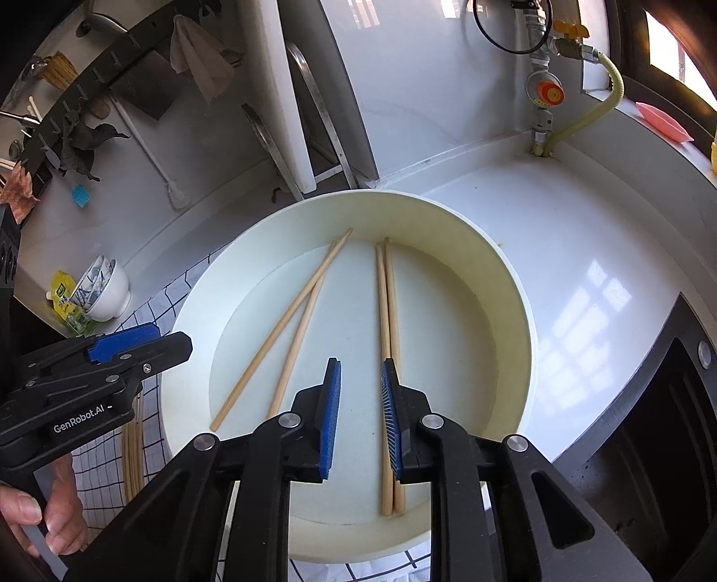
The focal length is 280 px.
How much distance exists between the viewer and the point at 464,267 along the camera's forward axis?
0.711 ft

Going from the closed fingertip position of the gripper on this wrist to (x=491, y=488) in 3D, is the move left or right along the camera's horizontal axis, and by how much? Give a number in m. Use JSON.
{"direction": "right", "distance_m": 0.038}

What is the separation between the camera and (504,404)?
151mm

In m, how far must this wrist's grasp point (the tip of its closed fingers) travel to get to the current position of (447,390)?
0.086

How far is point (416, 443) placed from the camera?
0.238 ft

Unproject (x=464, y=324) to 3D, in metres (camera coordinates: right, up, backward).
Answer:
(0.083, -0.016, -0.207)

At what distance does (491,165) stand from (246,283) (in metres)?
0.373

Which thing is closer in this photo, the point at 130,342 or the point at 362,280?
the point at 130,342

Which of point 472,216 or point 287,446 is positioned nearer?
point 287,446

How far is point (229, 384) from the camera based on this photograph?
234mm

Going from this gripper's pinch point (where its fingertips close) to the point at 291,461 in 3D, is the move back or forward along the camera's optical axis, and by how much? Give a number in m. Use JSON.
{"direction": "back", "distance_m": 0.064}

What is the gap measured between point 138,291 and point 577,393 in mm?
707

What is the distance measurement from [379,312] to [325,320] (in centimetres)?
4.8

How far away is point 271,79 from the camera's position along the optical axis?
17.9 cm

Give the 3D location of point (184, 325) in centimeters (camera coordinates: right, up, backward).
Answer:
(-16.7, -2.0, -22.5)

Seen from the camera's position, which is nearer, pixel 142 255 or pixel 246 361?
pixel 246 361

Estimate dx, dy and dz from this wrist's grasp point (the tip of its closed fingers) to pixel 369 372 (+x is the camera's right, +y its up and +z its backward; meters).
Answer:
(0.006, -0.015, -0.078)

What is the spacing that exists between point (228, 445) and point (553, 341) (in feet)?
0.815

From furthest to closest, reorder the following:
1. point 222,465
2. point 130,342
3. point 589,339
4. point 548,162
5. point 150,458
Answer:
1. point 548,162
2. point 150,458
3. point 589,339
4. point 130,342
5. point 222,465

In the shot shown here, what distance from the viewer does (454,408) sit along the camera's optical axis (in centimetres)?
17.6

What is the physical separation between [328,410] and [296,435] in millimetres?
16

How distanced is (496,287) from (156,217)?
592 millimetres

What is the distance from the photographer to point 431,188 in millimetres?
333

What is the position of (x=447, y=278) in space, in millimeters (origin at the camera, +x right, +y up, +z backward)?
(77, 23, -232)

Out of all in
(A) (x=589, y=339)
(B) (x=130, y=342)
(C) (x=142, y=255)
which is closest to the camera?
(B) (x=130, y=342)

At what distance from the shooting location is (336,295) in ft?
0.831

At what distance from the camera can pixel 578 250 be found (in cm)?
23.5
